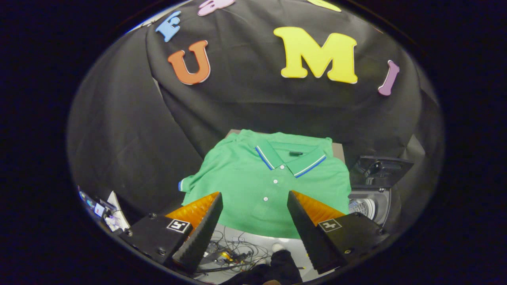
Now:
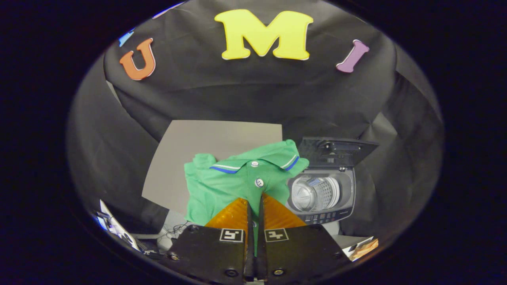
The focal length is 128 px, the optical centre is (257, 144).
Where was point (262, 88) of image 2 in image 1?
[314, 110]
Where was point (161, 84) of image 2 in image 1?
[213, 94]
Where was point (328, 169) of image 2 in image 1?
[370, 190]
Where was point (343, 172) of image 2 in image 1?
[381, 192]
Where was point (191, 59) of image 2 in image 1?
[248, 72]
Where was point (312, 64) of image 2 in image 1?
[358, 87]
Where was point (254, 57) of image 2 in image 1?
[310, 78]
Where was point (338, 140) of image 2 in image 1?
[386, 159]
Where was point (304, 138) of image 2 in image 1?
[361, 157]
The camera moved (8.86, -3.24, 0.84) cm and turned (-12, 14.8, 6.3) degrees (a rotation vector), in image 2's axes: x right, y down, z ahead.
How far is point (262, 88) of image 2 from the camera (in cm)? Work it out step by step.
In image 1: (314, 110)
Lens distortion: too large to triangulate
Depth ≈ 57.0 cm
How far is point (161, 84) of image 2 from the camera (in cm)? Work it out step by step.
In image 1: (213, 94)
Lens distortion: too large to triangulate
Depth ≈ 47.6 cm
